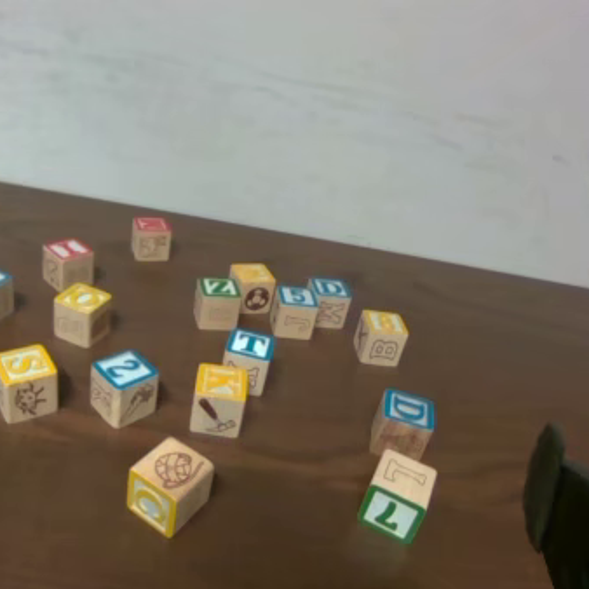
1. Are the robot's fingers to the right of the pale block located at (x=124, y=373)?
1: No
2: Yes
2
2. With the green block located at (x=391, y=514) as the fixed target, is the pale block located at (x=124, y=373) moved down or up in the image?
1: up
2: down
2
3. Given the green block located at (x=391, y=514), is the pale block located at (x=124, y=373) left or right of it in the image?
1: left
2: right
1
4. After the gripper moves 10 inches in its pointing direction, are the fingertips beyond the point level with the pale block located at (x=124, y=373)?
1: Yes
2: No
1
